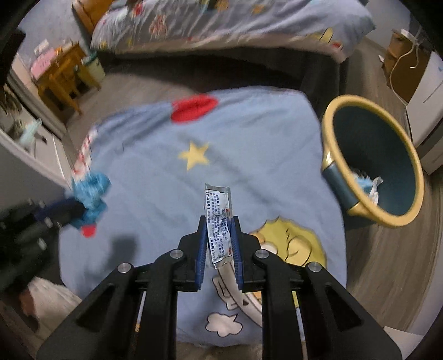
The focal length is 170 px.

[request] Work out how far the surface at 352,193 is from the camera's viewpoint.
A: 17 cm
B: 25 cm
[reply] A
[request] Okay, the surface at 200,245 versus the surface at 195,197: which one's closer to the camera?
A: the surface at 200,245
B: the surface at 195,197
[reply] A
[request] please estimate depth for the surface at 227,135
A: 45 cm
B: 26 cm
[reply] B
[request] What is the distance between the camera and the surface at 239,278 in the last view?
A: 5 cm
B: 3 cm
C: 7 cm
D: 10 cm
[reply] C
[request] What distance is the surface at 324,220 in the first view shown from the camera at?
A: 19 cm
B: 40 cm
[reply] A
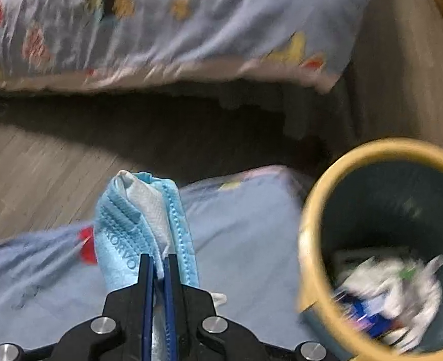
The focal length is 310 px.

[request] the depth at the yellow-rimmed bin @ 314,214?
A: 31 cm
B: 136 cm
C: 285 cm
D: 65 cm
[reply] A
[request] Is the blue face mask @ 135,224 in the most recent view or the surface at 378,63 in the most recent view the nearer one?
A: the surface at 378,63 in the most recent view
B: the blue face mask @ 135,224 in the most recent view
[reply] B
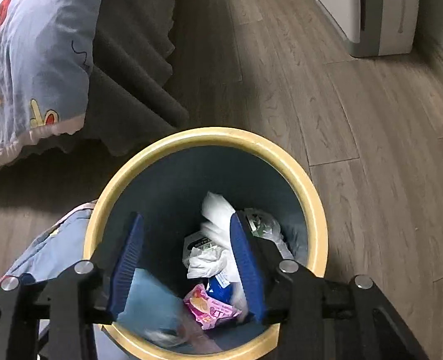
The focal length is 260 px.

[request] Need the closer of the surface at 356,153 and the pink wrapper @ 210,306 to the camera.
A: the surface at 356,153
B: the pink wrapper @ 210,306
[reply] B
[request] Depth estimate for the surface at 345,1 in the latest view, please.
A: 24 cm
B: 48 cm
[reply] B
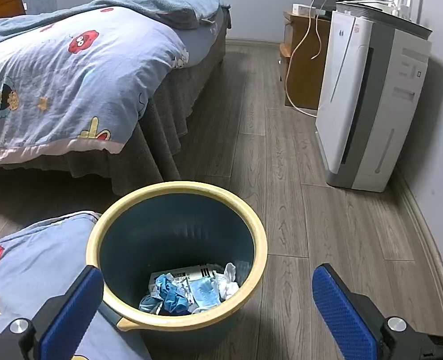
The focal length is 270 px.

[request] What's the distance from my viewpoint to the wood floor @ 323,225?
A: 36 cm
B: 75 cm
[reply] B
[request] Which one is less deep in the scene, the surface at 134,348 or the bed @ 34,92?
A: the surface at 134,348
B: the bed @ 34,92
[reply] A
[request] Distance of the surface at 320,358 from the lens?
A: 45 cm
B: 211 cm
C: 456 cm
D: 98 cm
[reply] A
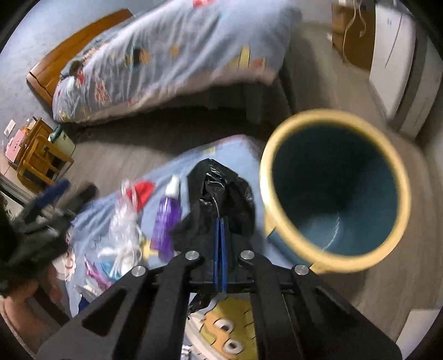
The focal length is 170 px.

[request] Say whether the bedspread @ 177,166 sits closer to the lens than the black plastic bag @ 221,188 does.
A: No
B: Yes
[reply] A
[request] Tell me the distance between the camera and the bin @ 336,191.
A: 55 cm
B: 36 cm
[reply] B
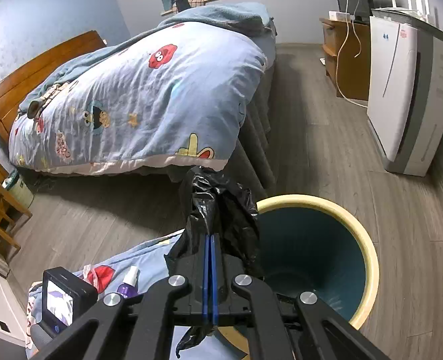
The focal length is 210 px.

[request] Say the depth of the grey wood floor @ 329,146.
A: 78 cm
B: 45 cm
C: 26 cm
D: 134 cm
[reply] A
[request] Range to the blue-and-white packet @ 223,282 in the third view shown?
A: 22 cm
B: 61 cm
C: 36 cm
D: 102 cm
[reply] C
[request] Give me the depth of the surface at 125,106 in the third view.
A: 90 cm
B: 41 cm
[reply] B
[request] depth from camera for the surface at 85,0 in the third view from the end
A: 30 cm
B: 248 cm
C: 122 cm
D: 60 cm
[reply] B
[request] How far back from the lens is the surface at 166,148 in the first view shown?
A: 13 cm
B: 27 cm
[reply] B
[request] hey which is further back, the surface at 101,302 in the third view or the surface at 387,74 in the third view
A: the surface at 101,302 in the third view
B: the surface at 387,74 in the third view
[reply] B
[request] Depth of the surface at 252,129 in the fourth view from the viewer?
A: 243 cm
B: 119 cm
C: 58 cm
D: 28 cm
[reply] B
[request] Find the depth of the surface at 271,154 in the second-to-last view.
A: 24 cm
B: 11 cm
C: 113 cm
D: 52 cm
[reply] A
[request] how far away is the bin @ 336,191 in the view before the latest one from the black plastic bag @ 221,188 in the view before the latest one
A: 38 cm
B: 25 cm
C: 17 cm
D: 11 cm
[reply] A
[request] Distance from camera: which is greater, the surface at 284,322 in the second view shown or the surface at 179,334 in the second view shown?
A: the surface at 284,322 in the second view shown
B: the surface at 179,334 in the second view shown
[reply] A
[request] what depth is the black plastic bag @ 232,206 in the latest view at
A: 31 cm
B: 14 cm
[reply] B
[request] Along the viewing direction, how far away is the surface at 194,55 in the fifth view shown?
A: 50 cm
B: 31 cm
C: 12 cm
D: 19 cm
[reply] B
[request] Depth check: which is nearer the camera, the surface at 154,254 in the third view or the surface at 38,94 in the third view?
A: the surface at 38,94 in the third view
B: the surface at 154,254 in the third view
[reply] A
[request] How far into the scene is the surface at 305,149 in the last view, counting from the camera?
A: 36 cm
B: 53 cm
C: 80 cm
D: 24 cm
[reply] C
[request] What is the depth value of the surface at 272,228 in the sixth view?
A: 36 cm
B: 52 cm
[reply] A
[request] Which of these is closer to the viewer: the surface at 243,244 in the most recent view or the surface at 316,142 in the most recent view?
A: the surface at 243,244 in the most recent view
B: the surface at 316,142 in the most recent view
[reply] A
